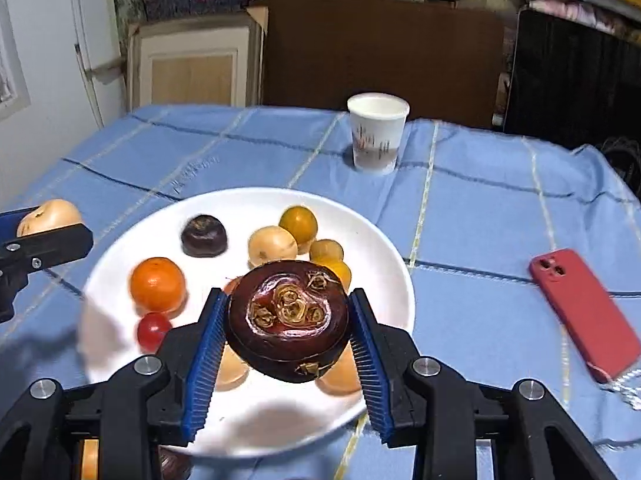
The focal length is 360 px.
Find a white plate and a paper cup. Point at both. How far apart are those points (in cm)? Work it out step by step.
White plate: pixel (262, 417), depth ≈ 20.4 cm
Paper cup: pixel (379, 114), depth ≈ 42.1 cm
Offset in the image plane ≈ 27.8 cm
Depth offset = 42.1 − 20.4 = 21.7 cm
Straight-line distance = √(offset in the image plane² + depth offset²) = √(27.8² + 21.7²) = 35.3 cm
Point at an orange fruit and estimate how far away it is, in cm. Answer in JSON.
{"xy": [157, 282], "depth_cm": 25.6}
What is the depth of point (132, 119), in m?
0.617
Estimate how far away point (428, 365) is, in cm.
7.3
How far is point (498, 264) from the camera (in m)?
0.306
